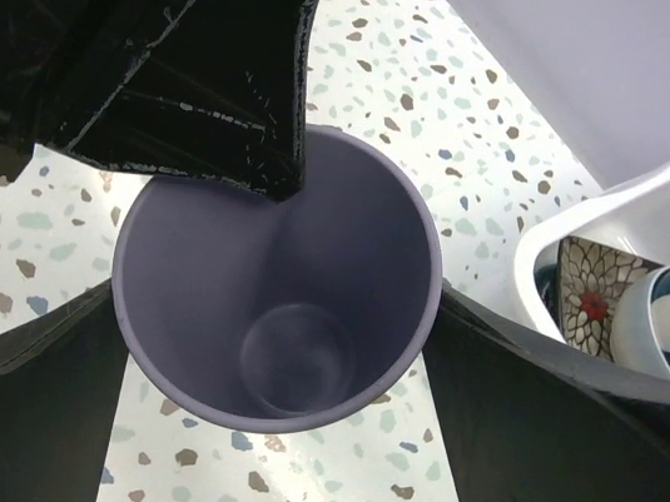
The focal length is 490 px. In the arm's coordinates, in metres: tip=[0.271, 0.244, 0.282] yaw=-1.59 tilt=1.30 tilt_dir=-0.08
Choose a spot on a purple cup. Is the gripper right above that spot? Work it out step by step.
Purple cup: at (273, 316)
Where the gripper would land: (248, 322)
Error right in the picture ≈ 0.012 m
Error up in the picture ≈ 0.005 m
Picture right, in the arm's axes = (cos(yaw), sin(yaw)) = (cos(-1.59), sin(-1.59)) = (-0.019, -1.000)
Picture up, in the arm's axes = (-sin(yaw), cos(yaw)) = (1.000, -0.019)
Move = error right × picture right + error up × picture up = 0.012 × (-0.019, -1.000) + 0.005 × (1.000, -0.019) = (0.005, -0.012) m
Goal = tip + move = (0.271, 0.244) + (0.005, -0.012) = (0.276, 0.232) m
Distance to move = √(0.005² + (-0.012)²) = 0.013 m
Lined up (within 0.02 m)? 0.013 < 0.02, so yes
